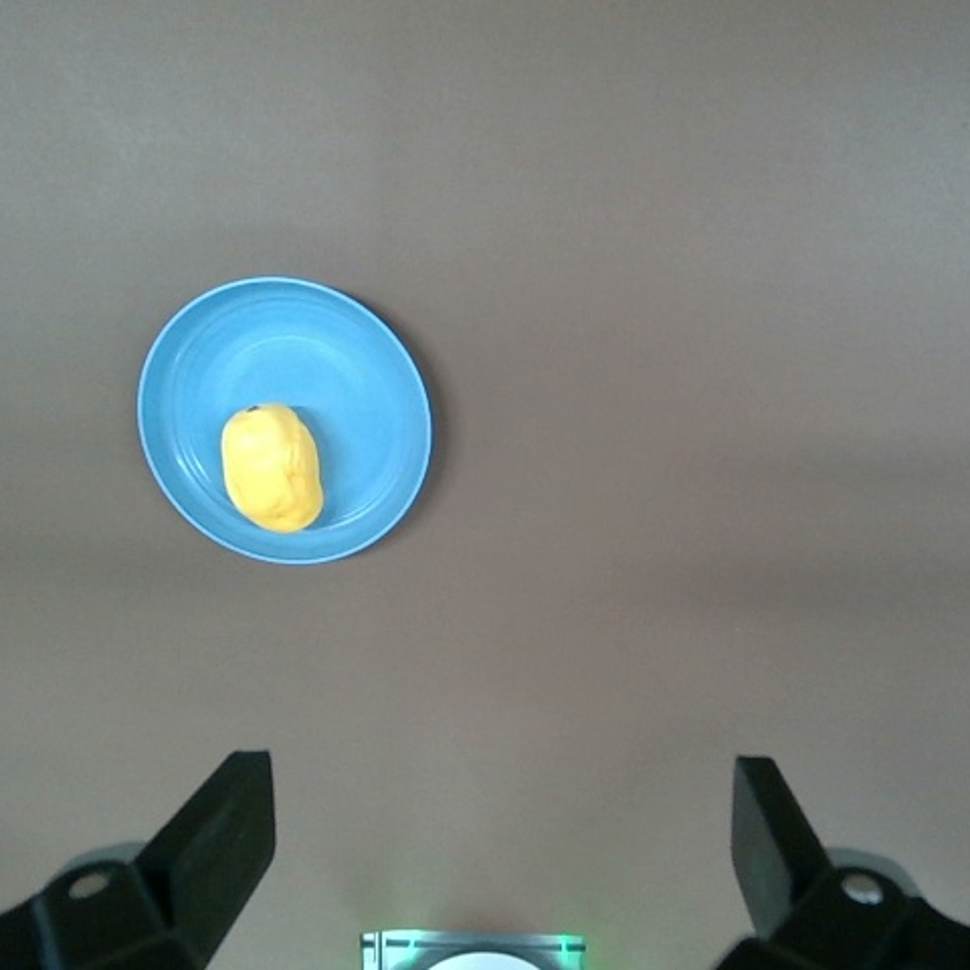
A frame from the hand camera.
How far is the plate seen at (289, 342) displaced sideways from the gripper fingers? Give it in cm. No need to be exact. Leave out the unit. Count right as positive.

-17

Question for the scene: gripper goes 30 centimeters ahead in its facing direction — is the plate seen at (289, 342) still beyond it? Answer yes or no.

Yes

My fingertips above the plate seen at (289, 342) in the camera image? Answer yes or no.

No

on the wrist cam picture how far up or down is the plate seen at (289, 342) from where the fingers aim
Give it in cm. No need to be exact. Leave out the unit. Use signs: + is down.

-12

